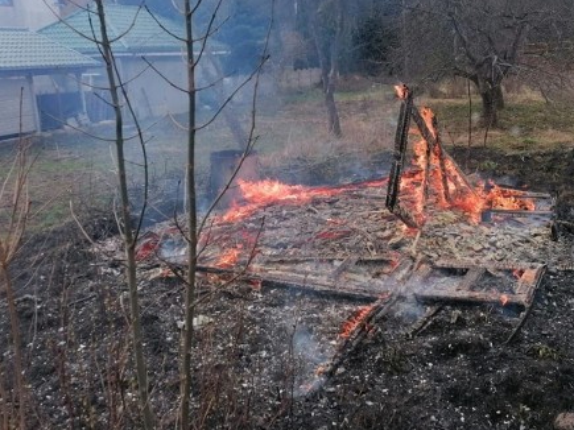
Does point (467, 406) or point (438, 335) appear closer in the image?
point (467, 406)

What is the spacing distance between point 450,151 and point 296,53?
1572cm

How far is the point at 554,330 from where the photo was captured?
537 centimetres

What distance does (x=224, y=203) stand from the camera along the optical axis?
9.79 m

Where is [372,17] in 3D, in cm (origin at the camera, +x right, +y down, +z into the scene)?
(372, -857, 2564)

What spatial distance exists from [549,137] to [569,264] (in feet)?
30.2

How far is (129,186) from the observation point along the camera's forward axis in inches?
457

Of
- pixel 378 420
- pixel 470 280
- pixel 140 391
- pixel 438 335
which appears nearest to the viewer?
pixel 140 391

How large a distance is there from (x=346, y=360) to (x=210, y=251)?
10.3ft

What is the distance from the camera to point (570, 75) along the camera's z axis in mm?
16670

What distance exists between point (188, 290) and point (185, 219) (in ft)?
21.9

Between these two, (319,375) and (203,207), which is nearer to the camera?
(319,375)

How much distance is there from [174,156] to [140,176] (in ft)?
8.00

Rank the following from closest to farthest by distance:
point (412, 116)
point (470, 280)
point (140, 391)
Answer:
point (140, 391) → point (470, 280) → point (412, 116)

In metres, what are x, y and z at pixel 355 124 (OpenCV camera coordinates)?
(1.97, -2.59, 17.08)

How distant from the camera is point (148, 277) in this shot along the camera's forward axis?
706 centimetres

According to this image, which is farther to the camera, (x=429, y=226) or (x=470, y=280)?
(x=429, y=226)

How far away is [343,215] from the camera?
28.5 ft

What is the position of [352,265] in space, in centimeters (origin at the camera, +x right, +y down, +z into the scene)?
(77, 58, 698)

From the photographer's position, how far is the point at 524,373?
4.66m

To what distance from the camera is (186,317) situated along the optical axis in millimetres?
2362

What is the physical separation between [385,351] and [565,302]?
6.88ft

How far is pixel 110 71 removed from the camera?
1.99 m
